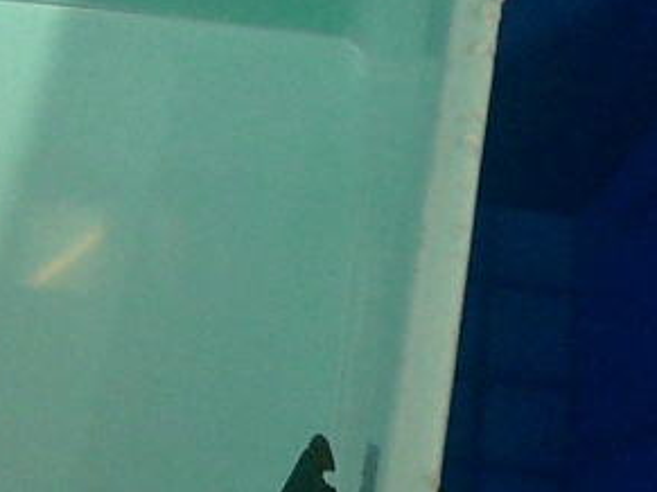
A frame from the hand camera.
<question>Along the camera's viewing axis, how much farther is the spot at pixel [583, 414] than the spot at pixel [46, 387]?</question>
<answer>12.0 cm</answer>
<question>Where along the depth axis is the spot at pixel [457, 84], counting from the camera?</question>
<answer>6.9 cm</answer>
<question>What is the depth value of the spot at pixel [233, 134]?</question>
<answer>17.9 cm</answer>
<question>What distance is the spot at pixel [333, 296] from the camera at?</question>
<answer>16.8 cm</answer>
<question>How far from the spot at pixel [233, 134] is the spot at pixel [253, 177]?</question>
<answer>1.0 cm</answer>
